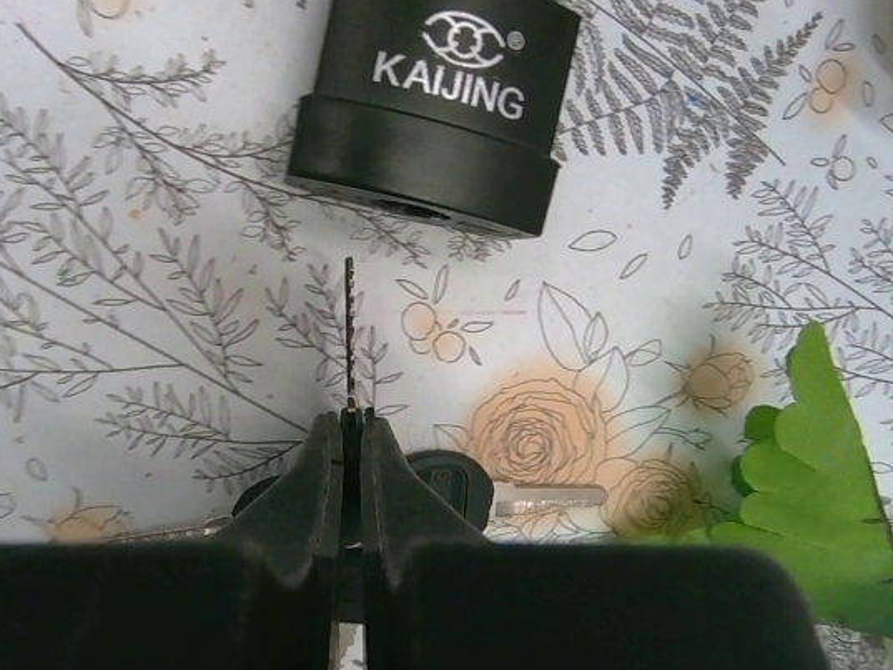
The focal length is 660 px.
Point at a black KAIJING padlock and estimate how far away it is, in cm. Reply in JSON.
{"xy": [429, 113], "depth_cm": 12.9}
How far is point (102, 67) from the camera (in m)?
0.144
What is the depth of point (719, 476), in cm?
18.7
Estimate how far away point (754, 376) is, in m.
0.182
